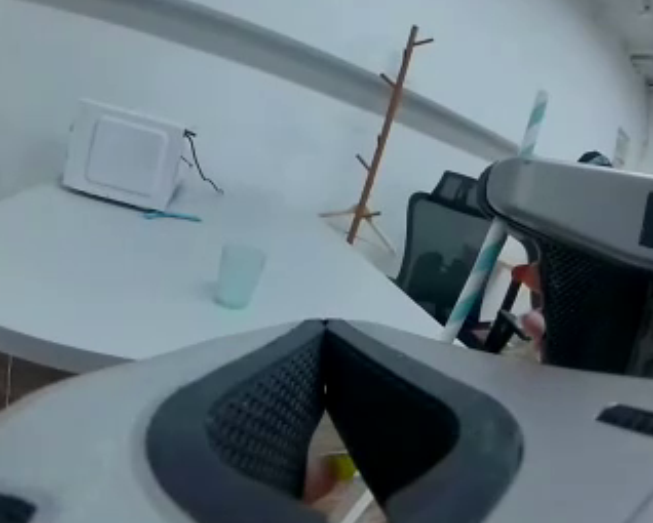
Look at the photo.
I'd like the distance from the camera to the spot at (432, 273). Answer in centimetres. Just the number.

148.4

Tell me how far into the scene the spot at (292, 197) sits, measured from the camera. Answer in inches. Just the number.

59.5

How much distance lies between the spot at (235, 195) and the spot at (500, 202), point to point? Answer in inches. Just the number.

51.7

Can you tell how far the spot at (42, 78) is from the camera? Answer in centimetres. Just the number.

89.2

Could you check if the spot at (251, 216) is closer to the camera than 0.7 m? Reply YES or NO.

NO.

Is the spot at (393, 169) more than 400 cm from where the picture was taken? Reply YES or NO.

NO.

